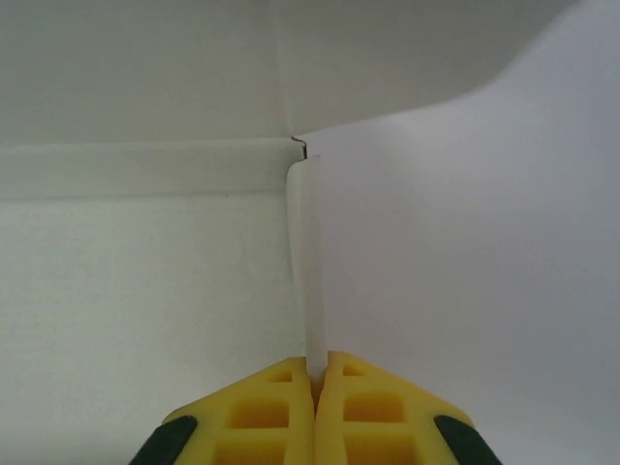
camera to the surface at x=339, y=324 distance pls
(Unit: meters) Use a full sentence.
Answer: The surface at x=339, y=324 appears at a camera distance of 0.119 m.
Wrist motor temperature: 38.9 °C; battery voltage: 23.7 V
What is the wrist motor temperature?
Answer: The wrist motor temperature is 38.9 °C.
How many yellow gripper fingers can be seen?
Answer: There are two yellow gripper fingers.
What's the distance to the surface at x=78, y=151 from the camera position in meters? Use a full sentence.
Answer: From where the picture was taken, the surface at x=78, y=151 is about 0.121 m away.
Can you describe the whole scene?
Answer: A yellow gripper reaches in from the bottom of the view, with its tips at the edge of a thin white panel. The panel looks like part of a pale cardboard box, with a smooth white surface on the right and a plain off-white area on the left. Part of the top of the view is in shadow.
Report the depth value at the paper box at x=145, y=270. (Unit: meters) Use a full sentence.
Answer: The paper box at x=145, y=270 sits 0.121 m from the camera.
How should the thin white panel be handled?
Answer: Hold it with a light, steady grip and move it slowly so that it doesn't bend or tear.
